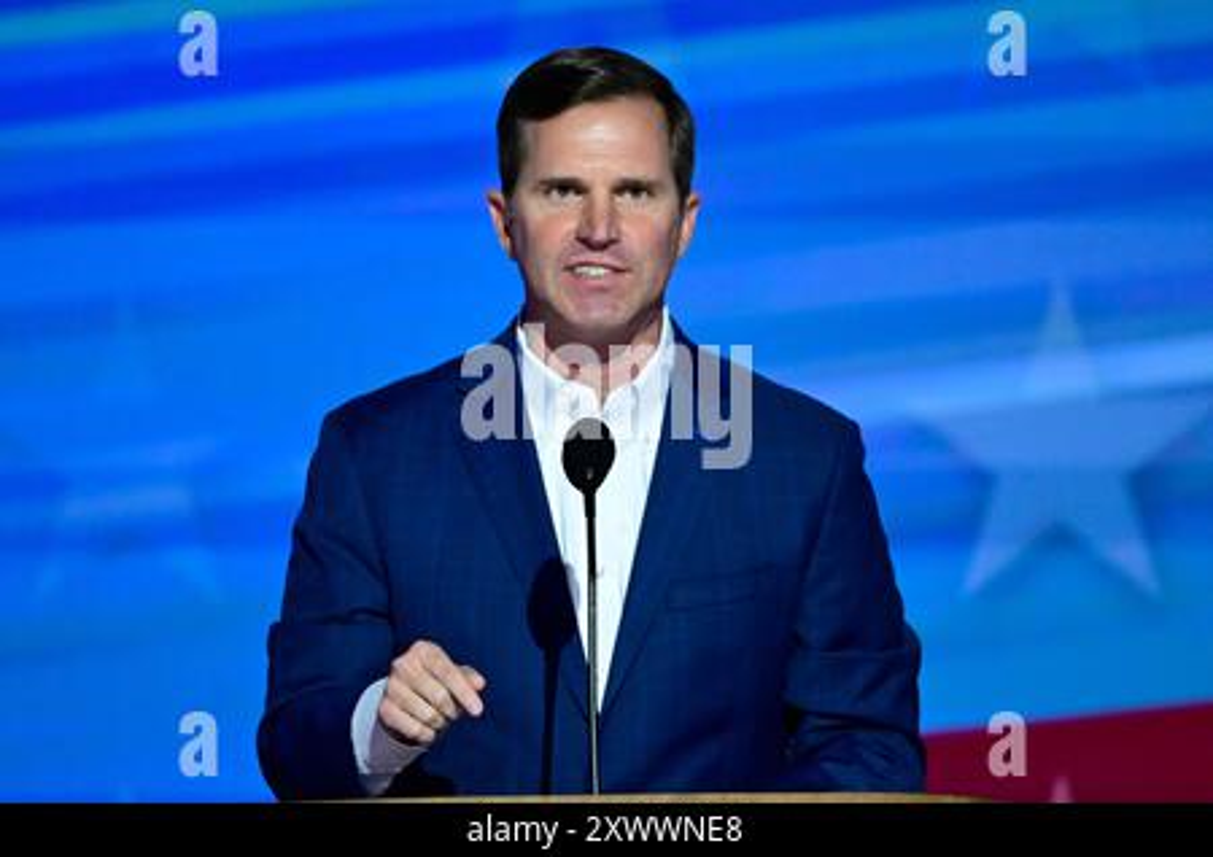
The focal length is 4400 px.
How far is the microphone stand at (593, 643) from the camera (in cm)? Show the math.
Endpoints: (591, 493), (594, 794)
Physical span ≈ 34.9 cm
Span in pixels = √((594 − 591)² + (794 − 493)²) = 301 px
Distance = focal length × physical span / span in pixels = 4400 × 34.9 / 301 = 510.2 cm
